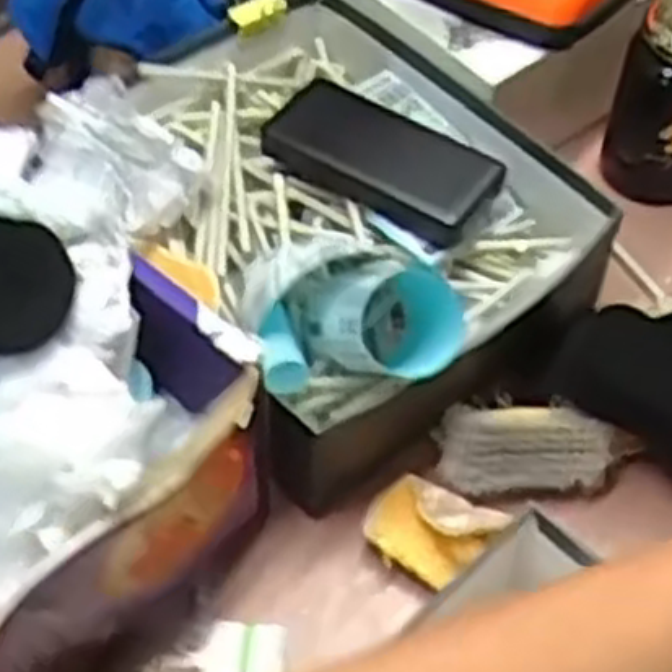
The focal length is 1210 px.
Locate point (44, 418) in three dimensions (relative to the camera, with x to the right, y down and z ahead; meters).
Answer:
(-0.139, 0.040, 0.580)

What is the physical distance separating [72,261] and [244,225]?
0.20m

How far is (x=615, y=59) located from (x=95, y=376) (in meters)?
0.46

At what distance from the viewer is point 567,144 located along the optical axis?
0.92m

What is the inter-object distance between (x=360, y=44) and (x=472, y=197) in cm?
17.0

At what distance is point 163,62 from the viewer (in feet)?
2.71

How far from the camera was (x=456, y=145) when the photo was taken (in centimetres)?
79.8

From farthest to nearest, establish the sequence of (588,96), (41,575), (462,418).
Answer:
1. (588,96)
2. (462,418)
3. (41,575)

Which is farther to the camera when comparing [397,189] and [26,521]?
[397,189]

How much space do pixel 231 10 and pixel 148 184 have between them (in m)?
0.17

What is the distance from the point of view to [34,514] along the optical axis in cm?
58.5

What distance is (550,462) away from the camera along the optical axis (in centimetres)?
71.0

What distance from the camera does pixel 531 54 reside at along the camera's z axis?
0.80m

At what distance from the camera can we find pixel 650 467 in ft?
2.41

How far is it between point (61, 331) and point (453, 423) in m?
0.24

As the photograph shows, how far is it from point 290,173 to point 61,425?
0.968 ft

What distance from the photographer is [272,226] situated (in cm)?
78.9

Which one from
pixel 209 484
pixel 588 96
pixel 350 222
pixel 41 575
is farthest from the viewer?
pixel 588 96

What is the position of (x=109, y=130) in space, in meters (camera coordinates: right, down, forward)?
(-0.142, -0.129, 0.762)

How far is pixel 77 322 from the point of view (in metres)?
0.61

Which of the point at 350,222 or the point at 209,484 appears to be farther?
the point at 350,222

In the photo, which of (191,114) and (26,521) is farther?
(191,114)

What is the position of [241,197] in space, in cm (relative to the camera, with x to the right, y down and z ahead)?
(-6.2, -9.1, 80.0)
